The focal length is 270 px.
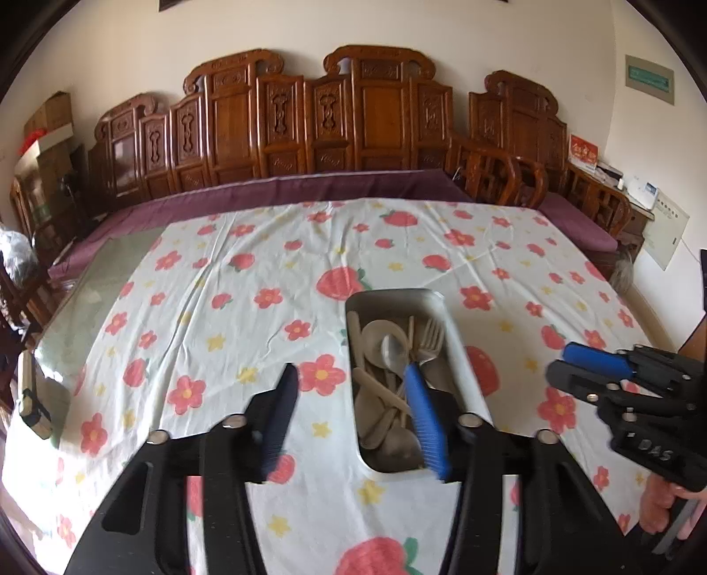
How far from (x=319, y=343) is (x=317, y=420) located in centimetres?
10.1

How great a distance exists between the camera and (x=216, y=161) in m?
1.07

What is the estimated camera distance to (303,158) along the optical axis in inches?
43.75

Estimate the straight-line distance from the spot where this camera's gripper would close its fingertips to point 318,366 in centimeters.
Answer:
19.1

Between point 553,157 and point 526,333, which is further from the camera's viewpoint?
point 553,157

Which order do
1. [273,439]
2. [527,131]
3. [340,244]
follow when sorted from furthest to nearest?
[527,131]
[340,244]
[273,439]

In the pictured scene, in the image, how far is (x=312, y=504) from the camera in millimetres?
199

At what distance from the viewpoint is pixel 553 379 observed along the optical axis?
131mm

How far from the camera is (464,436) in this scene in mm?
72

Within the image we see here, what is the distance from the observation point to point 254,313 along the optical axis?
1.219ft

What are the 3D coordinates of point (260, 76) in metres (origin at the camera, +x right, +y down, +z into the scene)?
(-0.425, -1.026, 0.869)

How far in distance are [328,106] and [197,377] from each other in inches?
47.30

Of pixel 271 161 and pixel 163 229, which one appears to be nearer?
pixel 163 229

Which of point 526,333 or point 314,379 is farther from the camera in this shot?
point 526,333

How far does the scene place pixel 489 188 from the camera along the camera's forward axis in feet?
2.76

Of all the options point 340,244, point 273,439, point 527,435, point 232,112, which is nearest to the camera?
point 273,439

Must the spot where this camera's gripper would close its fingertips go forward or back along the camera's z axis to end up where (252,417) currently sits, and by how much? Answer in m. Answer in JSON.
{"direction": "back", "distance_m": 0.049}

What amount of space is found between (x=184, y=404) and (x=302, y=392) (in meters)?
0.15

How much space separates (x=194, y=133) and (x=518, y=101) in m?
1.67

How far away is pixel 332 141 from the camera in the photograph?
1.08 metres

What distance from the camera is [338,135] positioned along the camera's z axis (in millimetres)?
1066

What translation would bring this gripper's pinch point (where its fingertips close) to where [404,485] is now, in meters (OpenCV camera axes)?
(0.049, 0.140, 0.082)

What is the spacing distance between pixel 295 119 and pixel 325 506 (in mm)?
1319

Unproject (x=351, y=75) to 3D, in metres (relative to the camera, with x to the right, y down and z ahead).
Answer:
(-0.005, -1.015, 0.916)

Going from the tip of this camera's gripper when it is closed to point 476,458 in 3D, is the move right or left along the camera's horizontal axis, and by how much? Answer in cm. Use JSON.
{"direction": "right", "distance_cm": 3.5}

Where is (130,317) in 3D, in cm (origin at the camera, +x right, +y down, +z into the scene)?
(-39.4, 2.9, 36.1)

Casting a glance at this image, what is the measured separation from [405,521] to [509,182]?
89.9 centimetres
